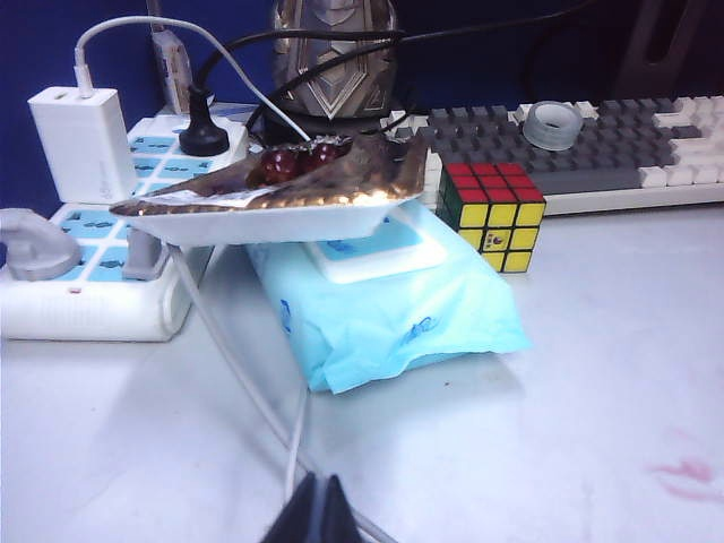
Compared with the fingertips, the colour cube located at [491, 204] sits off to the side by 81 millimetres to the right.
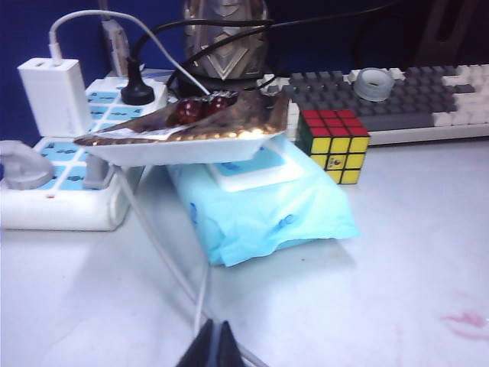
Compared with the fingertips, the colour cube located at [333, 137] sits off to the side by 82 millimetres to the right.
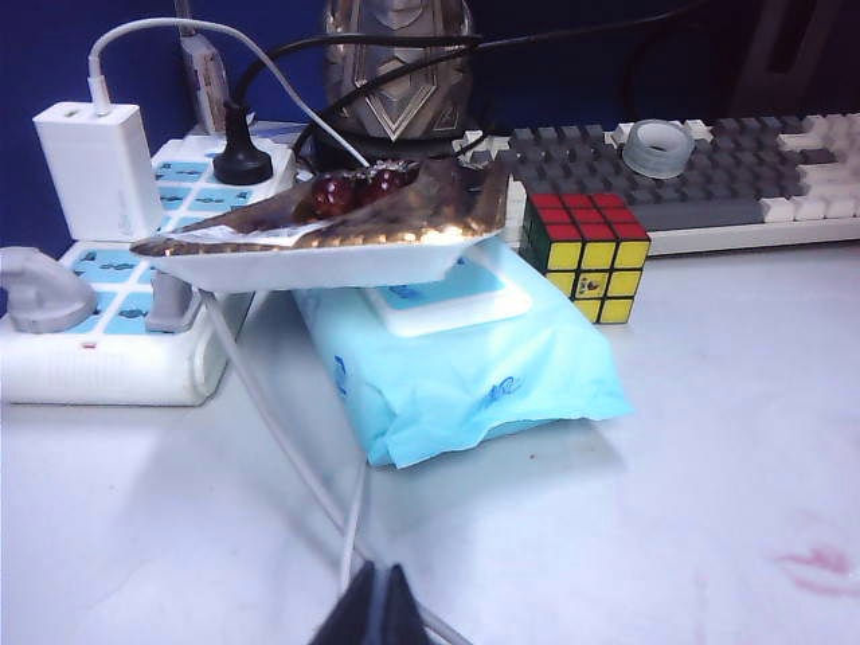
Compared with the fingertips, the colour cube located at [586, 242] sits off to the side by 82 millimetres to the right.
